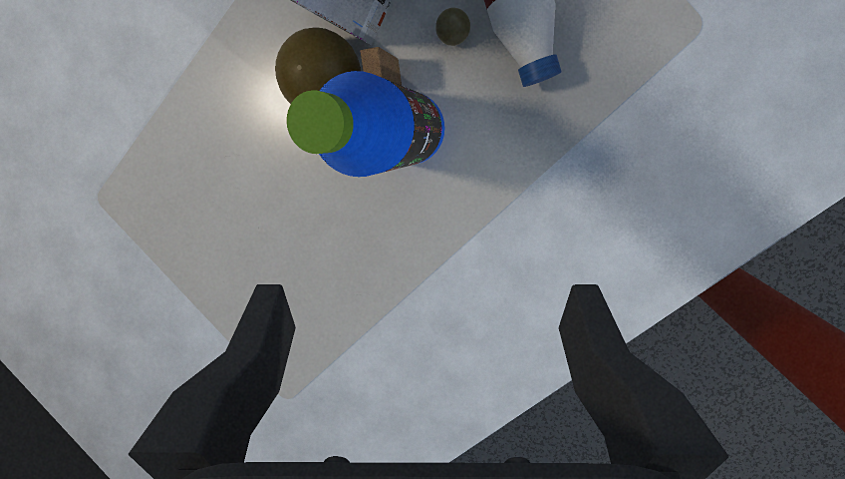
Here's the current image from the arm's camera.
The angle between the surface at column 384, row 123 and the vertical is 25°.
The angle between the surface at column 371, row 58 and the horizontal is 0°.
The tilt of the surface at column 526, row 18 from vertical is 70°.
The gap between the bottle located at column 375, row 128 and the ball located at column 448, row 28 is 4.3 cm.
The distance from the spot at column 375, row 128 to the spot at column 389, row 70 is 13.4 cm.
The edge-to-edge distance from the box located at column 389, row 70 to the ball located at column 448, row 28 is 3.9 cm.
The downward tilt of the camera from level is 72°.
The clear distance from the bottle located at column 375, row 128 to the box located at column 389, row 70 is 0.6 cm.
